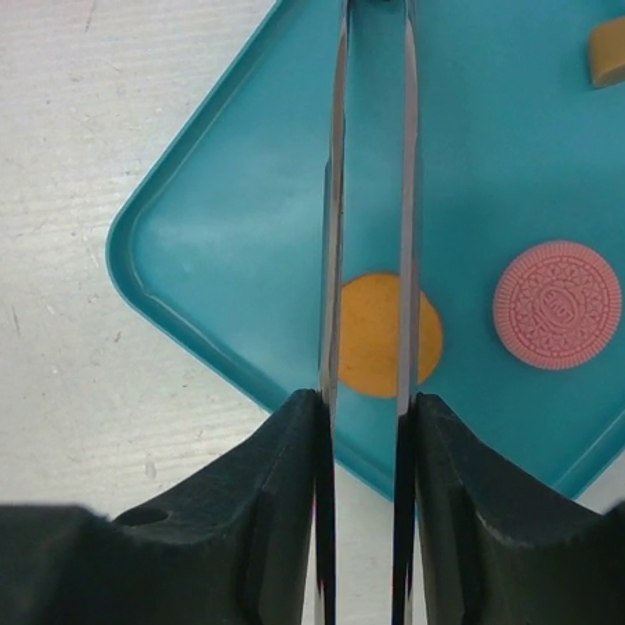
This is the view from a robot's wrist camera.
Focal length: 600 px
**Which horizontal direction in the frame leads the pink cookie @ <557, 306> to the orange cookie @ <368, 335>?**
left

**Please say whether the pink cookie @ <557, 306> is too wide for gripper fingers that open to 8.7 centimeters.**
nope

